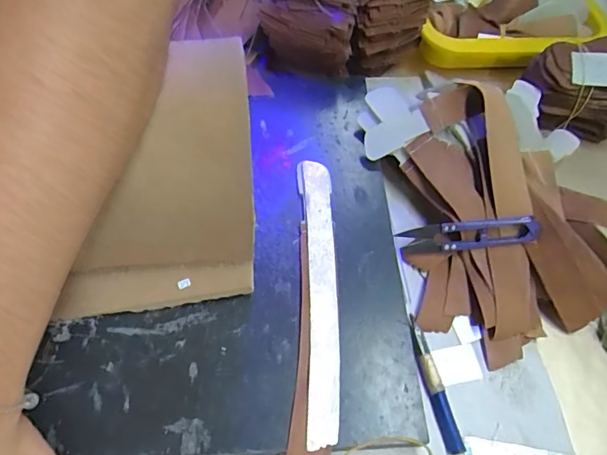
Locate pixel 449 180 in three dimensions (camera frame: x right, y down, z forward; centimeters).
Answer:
(11.0, -3.6, 34.4)

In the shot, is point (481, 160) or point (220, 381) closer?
point (220, 381)

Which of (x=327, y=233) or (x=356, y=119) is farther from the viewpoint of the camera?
(x=356, y=119)

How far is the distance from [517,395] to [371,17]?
31.3 cm

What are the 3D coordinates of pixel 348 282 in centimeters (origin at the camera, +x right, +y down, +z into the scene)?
(3.1, 3.8, 32.0)

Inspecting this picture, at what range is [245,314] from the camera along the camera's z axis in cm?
29.4

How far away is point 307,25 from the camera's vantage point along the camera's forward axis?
377 mm

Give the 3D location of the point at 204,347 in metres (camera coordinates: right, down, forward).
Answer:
(-0.061, 0.075, 0.282)

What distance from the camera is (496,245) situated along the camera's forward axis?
1.087ft

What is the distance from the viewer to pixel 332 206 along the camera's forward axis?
1.118 ft

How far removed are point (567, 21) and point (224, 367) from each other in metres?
0.47

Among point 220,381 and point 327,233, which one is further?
point 327,233

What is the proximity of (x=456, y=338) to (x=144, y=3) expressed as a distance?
0.28m

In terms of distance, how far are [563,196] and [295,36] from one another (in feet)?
0.81

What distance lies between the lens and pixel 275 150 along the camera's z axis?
36.4 centimetres

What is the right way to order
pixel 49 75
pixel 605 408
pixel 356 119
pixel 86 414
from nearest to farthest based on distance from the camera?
1. pixel 49 75
2. pixel 86 414
3. pixel 605 408
4. pixel 356 119

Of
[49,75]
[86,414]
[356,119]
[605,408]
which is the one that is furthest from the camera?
[356,119]

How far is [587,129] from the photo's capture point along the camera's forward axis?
0.41m

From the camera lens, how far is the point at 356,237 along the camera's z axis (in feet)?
1.10

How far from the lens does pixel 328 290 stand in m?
0.30

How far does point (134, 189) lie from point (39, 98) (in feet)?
0.29

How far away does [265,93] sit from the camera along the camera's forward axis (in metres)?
0.39

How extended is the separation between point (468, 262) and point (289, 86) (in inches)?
8.26
